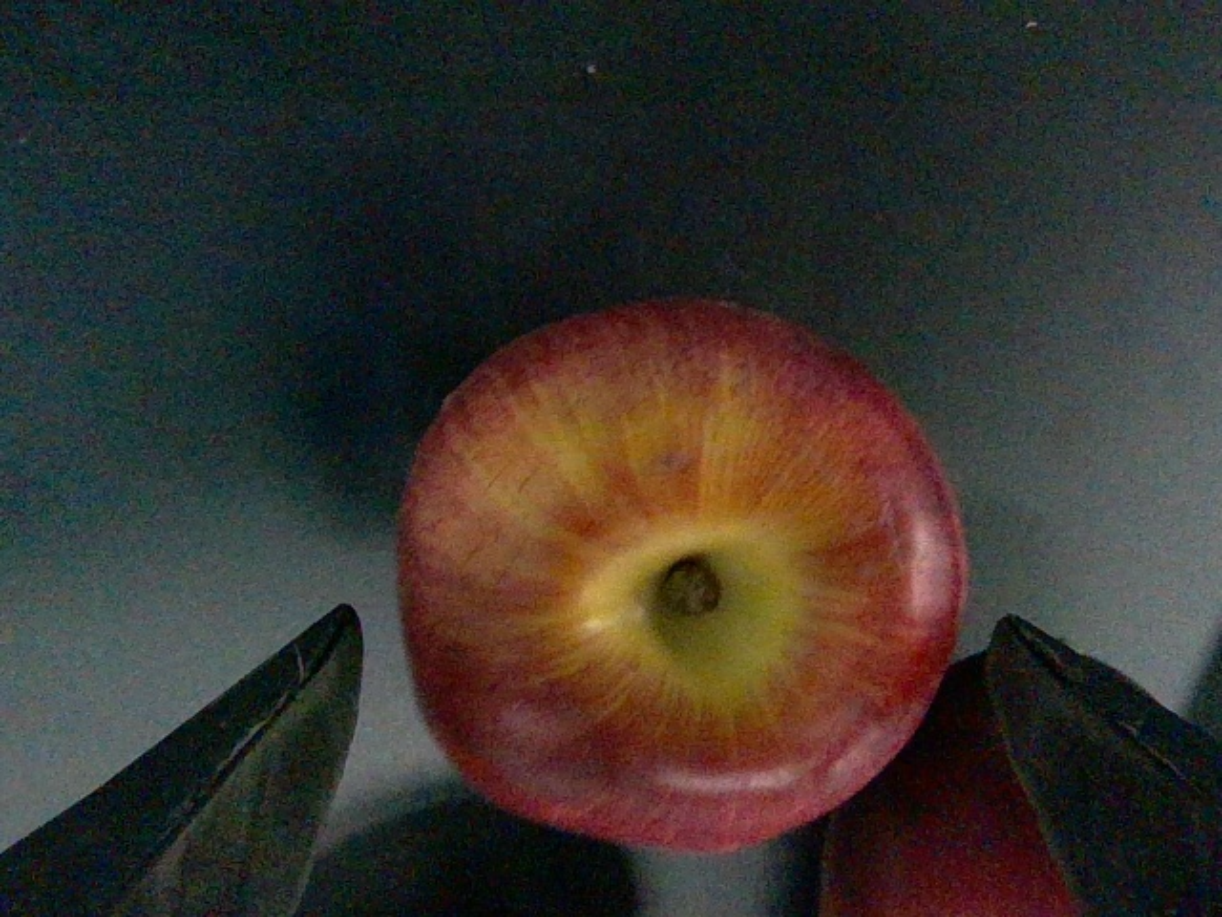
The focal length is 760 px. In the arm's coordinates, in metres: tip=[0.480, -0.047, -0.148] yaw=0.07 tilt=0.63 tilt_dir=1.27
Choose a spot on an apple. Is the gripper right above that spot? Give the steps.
Apple: at (678, 574)
Where the gripper would land: (671, 638)
Error right in the image: about -0.002 m
Error up in the image: about 0.009 m
Image right, in the arm's axes = (cos(yaw), sin(yaw)) = (cos(0.07), sin(0.07)) = (0.998, 0.070)
Image up, in the arm's axes = (-sin(yaw), cos(yaw)) = (-0.070, 0.998)
Move = error right * image right + error up * image up = -0.002 * (0.998, 0.070) + 0.009 * (-0.070, 0.998) = (-0.003, 0.009) m
New position = tip + move = (0.480, -0.047) + (-0.003, 0.009) = (0.477, -0.038) m
Length of the move = sqrt((-0.003)^2 + 0.009^2) = 0.009 m
Lined up (within 0.02 m)? 0.009 < 0.02, so yes
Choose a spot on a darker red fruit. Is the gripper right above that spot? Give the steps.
Darker red fruit: at (917, 841)
Where the gripper would land: (671, 638)
Error right in the image: about 0.048 m
Error up in the image: about -0.036 m
Image right, in the arm's axes = (cos(yaw), sin(yaw)) = (cos(0.07), sin(0.07)) = (0.998, 0.070)
Image up, in the arm's axes = (-sin(yaw), cos(yaw)) = (-0.070, 0.998)
Move = error right * image right + error up * image up = 0.048 * (0.998, 0.070) + (-0.036) * (-0.070, 0.998) = (0.050, -0.033) m
New position = tip + move = (0.480, -0.047) + (0.050, -0.033) = (0.530, -0.080) m
Length of the move = sqrt(0.050^2 + (-0.033)^2) = 0.060 m
Lined up (within 0.02 m)? 0.060 >= 0.02, so no
